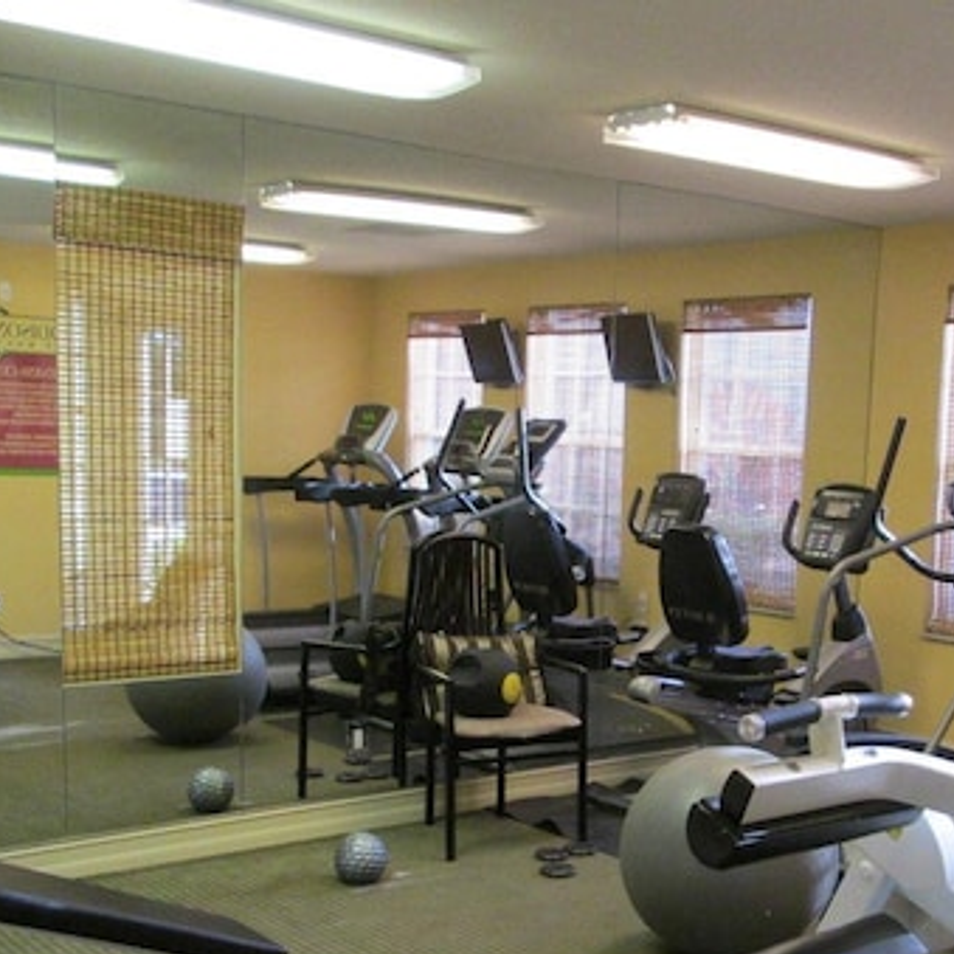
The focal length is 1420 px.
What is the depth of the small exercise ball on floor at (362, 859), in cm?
426.2
